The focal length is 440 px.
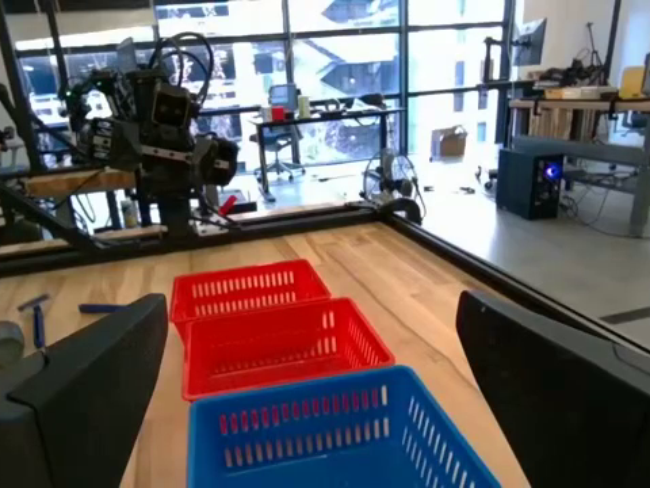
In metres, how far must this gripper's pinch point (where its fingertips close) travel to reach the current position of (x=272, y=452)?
0.229

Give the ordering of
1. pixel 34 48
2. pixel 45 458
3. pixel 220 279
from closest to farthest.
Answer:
1. pixel 45 458
2. pixel 220 279
3. pixel 34 48

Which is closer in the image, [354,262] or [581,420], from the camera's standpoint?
[581,420]

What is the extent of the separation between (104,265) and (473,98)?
4.340 m

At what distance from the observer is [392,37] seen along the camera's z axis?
4.055 metres

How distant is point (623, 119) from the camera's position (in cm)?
340.0

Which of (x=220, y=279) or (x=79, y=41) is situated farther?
(x=79, y=41)

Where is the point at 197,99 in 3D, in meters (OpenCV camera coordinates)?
(-0.167, -0.188, 0.558)

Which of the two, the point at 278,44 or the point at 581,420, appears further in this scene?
the point at 278,44

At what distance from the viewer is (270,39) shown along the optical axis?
3.753 meters

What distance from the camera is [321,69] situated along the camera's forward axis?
3.942m

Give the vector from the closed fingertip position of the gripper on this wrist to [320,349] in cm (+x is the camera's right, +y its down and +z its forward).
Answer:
(-0.5, 8.3, 31.6)

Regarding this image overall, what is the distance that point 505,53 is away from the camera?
421.3 centimetres

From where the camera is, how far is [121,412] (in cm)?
7.8

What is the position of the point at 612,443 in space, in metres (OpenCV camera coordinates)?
(0.042, 0.029, 0.069)

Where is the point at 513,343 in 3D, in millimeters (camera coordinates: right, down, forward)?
(36, 19, 89)

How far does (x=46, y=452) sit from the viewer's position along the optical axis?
57 millimetres

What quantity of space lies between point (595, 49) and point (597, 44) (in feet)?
0.143

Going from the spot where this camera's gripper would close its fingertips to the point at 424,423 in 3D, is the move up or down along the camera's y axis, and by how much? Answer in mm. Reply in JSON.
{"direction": "down", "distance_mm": 92}

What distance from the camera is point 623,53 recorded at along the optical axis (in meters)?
3.826

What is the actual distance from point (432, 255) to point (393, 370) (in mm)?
378

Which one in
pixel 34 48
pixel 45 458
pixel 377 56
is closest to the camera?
pixel 45 458

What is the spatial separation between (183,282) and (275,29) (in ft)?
12.420

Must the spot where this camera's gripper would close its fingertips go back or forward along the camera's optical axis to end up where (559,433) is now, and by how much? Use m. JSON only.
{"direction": "back", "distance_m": 0.031}

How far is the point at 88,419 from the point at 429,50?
458.9 cm

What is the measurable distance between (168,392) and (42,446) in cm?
35.5

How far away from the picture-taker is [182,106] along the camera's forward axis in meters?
0.543
